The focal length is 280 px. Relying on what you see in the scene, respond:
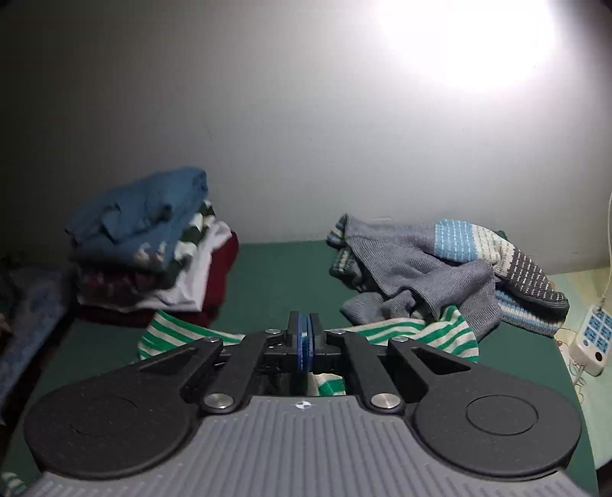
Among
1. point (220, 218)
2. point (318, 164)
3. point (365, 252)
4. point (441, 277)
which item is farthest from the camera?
point (220, 218)

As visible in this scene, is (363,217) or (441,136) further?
(363,217)

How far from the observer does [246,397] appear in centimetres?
6.0

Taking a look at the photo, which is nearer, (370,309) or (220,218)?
(370,309)

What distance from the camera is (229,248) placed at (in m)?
0.47

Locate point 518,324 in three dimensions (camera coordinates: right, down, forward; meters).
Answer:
(0.285, 0.100, 0.285)

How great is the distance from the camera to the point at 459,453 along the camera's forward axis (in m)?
0.04

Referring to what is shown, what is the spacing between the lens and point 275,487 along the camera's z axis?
1.30 inches

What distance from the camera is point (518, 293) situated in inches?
11.86

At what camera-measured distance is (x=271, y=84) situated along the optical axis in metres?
0.38

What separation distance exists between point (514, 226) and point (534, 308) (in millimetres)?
237

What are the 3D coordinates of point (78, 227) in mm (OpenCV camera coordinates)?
(-351, -34, 342)

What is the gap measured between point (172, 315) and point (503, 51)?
655mm

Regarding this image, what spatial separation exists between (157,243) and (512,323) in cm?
47.3

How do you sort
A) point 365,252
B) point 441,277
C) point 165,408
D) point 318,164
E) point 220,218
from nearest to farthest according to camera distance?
point 165,408, point 441,277, point 365,252, point 318,164, point 220,218

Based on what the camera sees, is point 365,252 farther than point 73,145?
No

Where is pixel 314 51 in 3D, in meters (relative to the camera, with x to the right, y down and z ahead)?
(0.017, -0.292, 0.346)

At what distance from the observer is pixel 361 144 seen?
16.48 inches

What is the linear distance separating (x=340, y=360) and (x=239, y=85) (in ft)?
1.41

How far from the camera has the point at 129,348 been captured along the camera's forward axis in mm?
350

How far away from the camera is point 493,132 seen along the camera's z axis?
368 millimetres

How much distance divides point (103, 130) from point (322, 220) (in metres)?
0.48

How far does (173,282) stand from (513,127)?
596mm
